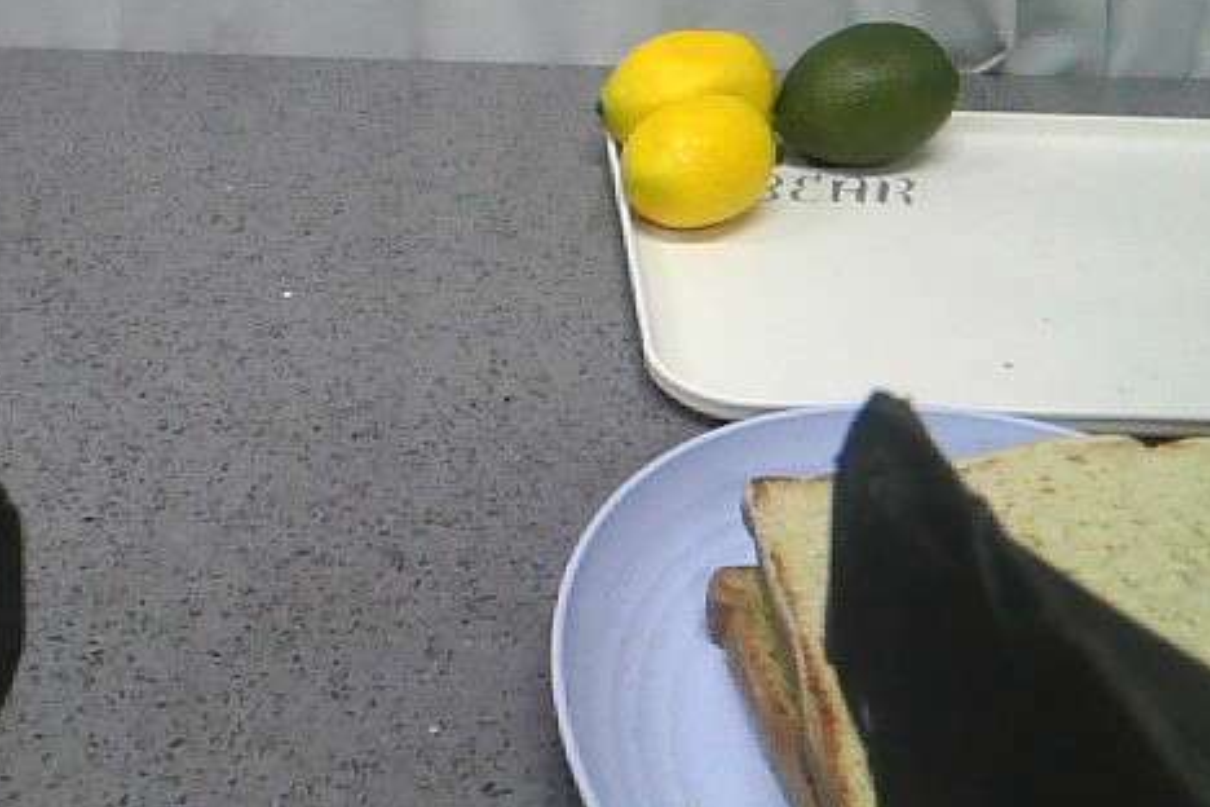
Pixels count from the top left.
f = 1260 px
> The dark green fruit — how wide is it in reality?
About 3.2 in.
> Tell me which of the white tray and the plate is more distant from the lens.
The white tray.
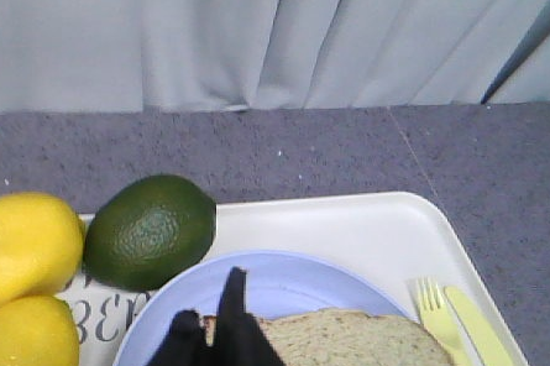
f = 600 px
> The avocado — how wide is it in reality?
About 2.4 in.
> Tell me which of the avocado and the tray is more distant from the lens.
The tray.
